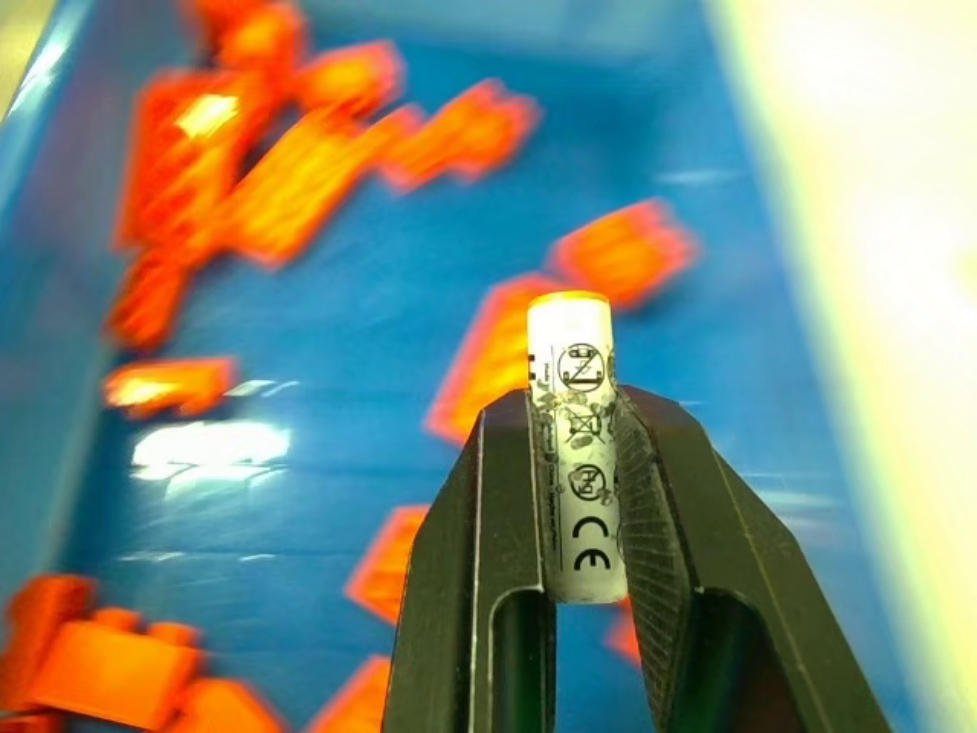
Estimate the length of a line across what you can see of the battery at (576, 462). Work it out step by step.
Physical size ≈ 4.6 cm
Edges: (568, 292), (584, 602)
Size in pixels = √((584 - 568)² + (602 - 292)²) = 310 px
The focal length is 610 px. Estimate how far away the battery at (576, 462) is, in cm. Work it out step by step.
Distance from the camera = focal length × physical size / size in pixels = 610 × 4.6 / 310 = 9.1 cm
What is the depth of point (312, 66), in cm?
25.9
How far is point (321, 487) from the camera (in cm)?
18.6
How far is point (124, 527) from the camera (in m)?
0.171
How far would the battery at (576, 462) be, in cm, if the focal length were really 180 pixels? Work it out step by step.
Distance from the camera = focal length × physical size / size in pixels = 180 × 4.6 / 310 = 2.7 cm
